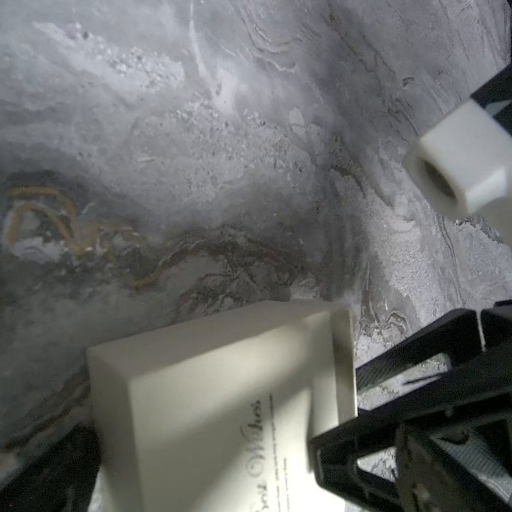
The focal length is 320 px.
Question: Can you see if the sleeve seen at (208, 416) is left of the fingertips? Return JSON.
Answer: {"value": true}

Question: To aim straight at the sleeve seen at (208, 416), how far up or down in the gripper's frame should the gripper travel, in cm? Return JSON. Use signs: + is down.
Answer: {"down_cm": -1.3}

